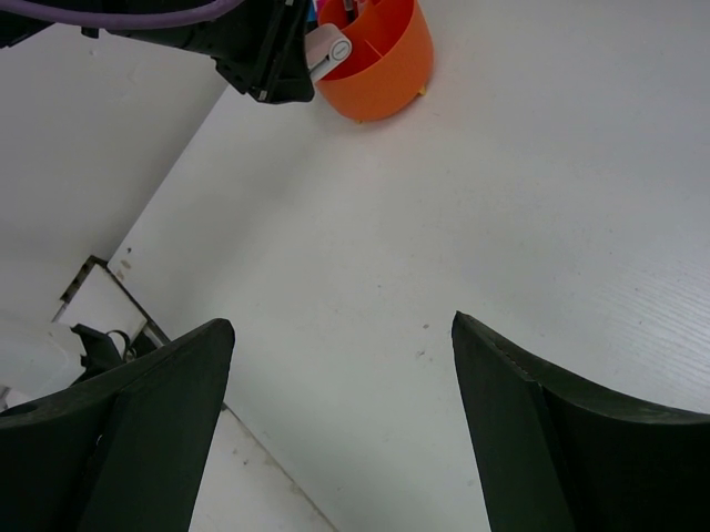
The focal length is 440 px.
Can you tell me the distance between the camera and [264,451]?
0.472 meters

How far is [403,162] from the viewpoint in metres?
0.515

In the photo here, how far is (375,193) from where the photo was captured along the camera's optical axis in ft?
1.701

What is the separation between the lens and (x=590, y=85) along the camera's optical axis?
17.33 inches

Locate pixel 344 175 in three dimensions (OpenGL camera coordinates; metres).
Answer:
(-0.016, 0.117, -0.549)

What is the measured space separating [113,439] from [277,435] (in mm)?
424

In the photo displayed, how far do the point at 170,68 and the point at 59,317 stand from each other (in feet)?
1.492

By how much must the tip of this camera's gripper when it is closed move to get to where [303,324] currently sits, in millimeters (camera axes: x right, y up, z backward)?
(-56, -44, -355)

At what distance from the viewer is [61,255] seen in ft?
2.330

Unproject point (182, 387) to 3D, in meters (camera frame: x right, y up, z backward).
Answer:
(-0.042, -0.029, -0.106)

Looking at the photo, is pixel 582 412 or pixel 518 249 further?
pixel 518 249

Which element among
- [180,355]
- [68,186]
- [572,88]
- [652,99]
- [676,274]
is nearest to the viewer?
[180,355]

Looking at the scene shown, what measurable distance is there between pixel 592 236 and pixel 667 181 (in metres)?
0.077

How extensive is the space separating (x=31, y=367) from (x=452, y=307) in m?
0.401

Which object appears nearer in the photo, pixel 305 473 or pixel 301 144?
pixel 305 473

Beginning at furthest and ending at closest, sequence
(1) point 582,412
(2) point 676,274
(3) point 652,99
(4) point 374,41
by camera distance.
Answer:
(4) point 374,41 → (3) point 652,99 → (2) point 676,274 → (1) point 582,412

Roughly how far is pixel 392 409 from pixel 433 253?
0.535ft

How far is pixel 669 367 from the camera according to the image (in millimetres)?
336

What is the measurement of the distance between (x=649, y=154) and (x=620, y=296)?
0.137 m

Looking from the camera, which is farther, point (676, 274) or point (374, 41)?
point (374, 41)

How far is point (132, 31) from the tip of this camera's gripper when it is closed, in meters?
0.278

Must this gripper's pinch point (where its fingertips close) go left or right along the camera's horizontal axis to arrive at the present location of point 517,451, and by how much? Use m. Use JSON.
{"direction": "right", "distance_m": 0.038}

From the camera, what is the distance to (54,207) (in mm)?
670

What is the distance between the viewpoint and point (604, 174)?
0.406 m

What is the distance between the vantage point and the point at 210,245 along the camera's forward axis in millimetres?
622

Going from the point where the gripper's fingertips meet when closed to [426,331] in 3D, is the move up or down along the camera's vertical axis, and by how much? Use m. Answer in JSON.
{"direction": "down", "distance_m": 0.043}

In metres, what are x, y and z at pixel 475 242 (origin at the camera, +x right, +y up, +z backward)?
(0.119, 0.027, -0.442)
